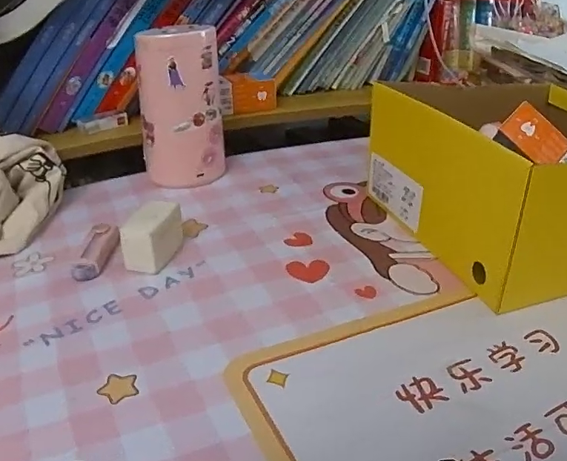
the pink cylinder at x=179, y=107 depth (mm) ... 535
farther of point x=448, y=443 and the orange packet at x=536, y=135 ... orange packet at x=536, y=135
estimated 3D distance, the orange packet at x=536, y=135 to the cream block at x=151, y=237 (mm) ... 330
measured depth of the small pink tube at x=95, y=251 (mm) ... 435
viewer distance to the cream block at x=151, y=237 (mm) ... 415
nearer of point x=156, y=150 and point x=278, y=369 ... point x=278, y=369
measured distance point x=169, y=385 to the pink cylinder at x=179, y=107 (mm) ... 306
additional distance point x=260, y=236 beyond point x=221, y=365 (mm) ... 146
